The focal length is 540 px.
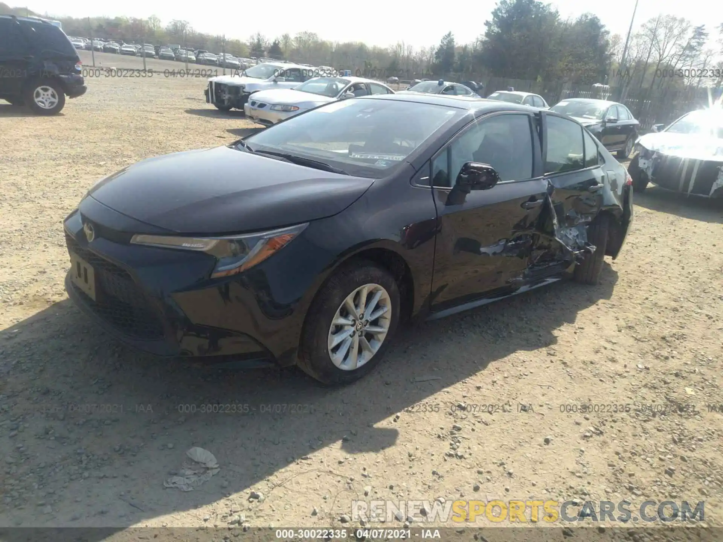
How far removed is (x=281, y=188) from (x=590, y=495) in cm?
222

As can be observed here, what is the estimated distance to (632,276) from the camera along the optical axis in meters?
5.74

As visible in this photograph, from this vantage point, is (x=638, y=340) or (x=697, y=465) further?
(x=638, y=340)

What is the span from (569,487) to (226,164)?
2.65m

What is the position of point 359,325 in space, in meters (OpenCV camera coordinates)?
(-0.01, 0.31, 3.14)

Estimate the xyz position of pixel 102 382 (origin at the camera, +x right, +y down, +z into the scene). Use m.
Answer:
(-1.44, 0.62, 3.02)

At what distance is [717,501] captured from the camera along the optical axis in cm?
274

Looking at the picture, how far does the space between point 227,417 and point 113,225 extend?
1164 millimetres

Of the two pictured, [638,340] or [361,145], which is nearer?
[361,145]

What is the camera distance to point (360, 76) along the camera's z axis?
41.3 metres

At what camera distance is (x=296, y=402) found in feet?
10.1

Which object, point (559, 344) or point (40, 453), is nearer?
point (40, 453)

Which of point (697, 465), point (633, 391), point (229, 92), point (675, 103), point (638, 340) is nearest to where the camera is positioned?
point (697, 465)

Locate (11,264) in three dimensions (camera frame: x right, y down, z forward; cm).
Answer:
(-278, -6, 430)

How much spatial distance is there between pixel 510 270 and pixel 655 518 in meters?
1.90

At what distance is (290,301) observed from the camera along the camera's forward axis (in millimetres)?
2721

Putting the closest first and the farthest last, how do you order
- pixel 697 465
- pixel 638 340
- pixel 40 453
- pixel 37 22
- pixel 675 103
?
pixel 40 453 < pixel 697 465 < pixel 638 340 < pixel 37 22 < pixel 675 103

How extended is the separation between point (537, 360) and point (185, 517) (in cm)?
258

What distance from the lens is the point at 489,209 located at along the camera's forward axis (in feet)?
12.2

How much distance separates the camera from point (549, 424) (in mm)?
3180

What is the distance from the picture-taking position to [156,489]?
240 cm

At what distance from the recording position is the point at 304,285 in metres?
2.74

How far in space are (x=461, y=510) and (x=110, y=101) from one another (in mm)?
17444
